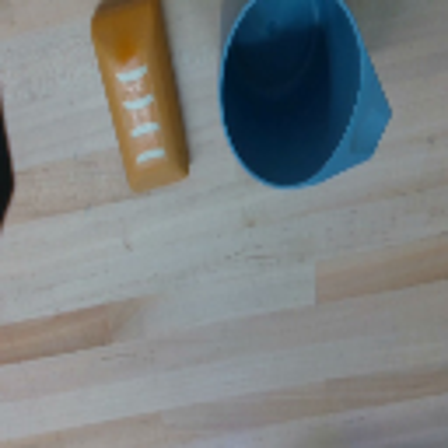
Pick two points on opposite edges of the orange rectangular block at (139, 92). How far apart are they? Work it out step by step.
Actual size ≈ 4.5 cm
Endpoints: (110, 98), (175, 86)
Apparent size = √((175 − 110)² + (98 − 86)²) = 66 px
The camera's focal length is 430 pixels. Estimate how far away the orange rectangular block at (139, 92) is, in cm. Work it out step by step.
Distance from the camera = focal length × actual size ÷ apparent size = 430 × 4.5 ÷ 66 = 29.3 cm
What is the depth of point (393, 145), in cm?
33.3
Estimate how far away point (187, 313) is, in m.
0.392
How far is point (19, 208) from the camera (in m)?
0.355
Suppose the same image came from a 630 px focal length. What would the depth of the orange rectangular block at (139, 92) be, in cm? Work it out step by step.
Distance from the camera = focal length × actual size ÷ apparent size = 630 × 4.5 ÷ 66 = 43.0 cm
